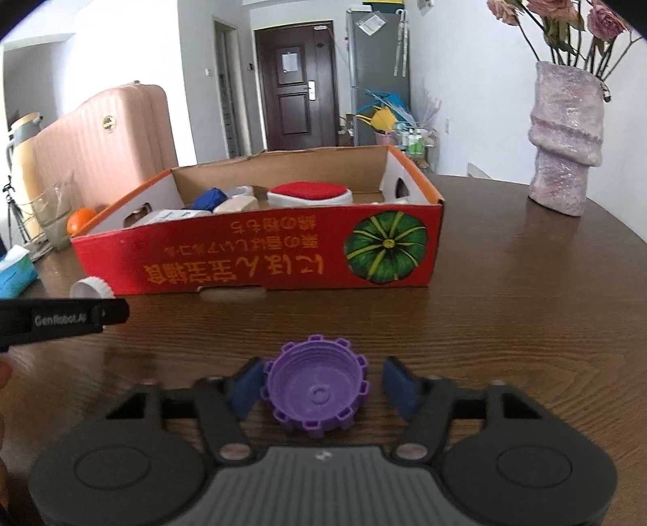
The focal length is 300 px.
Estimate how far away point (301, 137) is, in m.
4.31
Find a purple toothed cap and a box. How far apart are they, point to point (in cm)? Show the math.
Purple toothed cap: at (315, 388), depth ≈ 13.7 cm
Box: at (362, 243), depth ≈ 20.9 cm
Difference in the image plane ≈ 8.5 cm
Depth difference = 20.9 - 13.7 = 7.2 cm
Distance = sqrt(difference in the image plane^2 + depth difference^2) = sqrt(8.5^2 + 7.2^2) = 11.1 cm
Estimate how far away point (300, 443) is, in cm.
12.6
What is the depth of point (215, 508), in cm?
3.9
